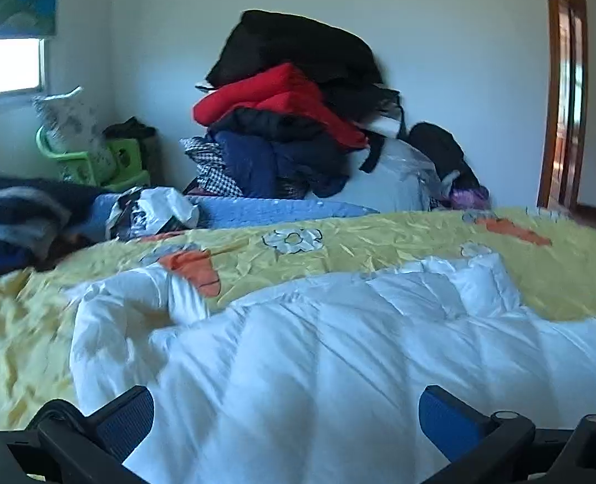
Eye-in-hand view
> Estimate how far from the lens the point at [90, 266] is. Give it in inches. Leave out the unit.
21.6
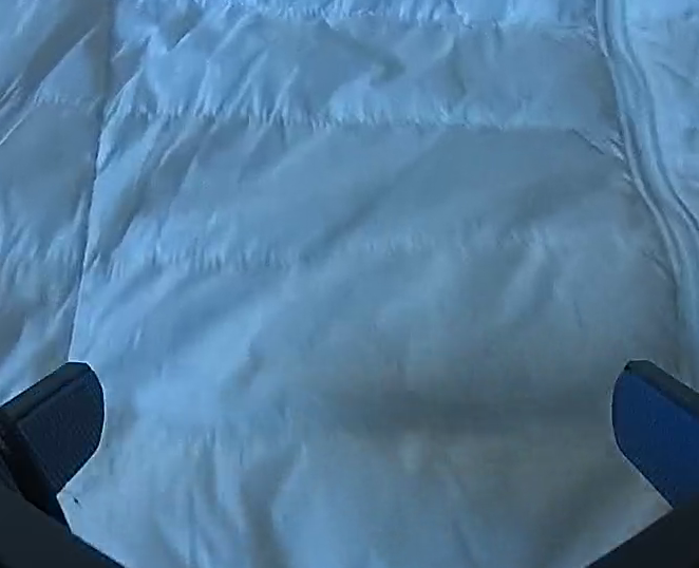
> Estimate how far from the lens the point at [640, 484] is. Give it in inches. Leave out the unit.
7.4
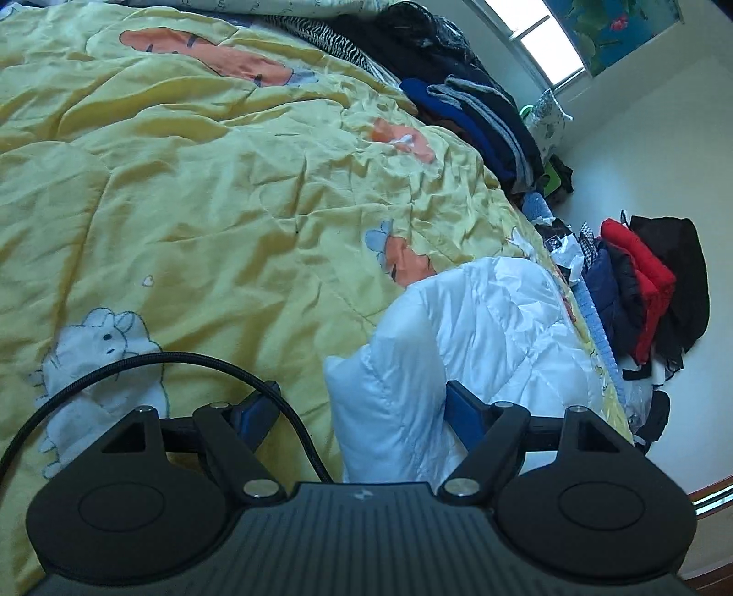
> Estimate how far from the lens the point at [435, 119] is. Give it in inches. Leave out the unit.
21.6
